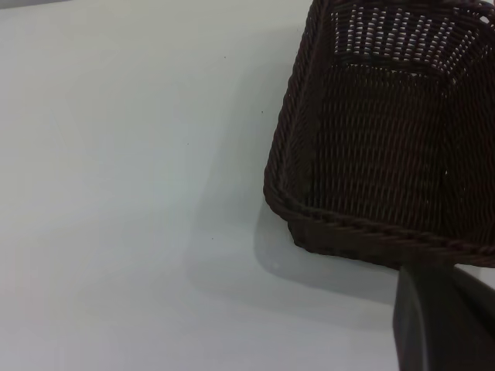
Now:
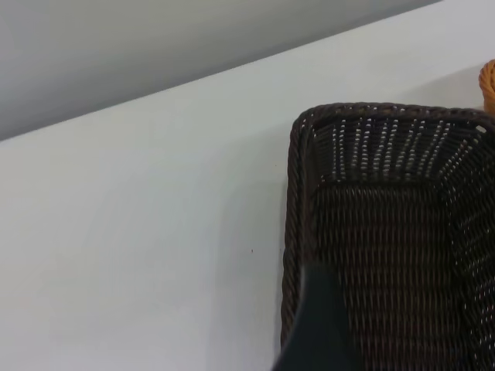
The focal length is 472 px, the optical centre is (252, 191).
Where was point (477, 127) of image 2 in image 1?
[481, 18]
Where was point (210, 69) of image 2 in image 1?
out of view
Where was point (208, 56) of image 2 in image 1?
out of view
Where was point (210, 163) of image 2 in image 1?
[234, 33]
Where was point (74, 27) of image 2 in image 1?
out of view
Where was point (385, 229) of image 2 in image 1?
[383, 106]
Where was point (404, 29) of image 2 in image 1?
out of view
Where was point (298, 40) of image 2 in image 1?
out of view
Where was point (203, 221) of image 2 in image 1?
[218, 74]
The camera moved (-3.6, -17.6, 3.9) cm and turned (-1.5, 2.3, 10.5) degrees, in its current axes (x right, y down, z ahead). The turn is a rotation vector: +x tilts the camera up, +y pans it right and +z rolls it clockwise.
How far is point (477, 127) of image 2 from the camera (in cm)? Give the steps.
Same point in image 1: (481, 18)
Lens distortion: small
Corrected for the turn = (481, 18) rotated by (1.5, -2.3, -10.5) degrees = (425, -30)
Disparity in y = -30 - 127 = -157 px
Pixels from centre = -30 - 191 = -221 px
Depth = (focal length · move down - pixels from centre · move ahead) / disparity = (472 · (-17.6) - (-221) · 3.9) / (-157) = (-8307.2 - (-861.9)) / (-157) = -7445.3 / (-157) = 47.4 cm
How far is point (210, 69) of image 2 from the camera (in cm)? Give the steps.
Same point in image 1: out of view, so can't triangulate
Depth ≈ 74.5 cm
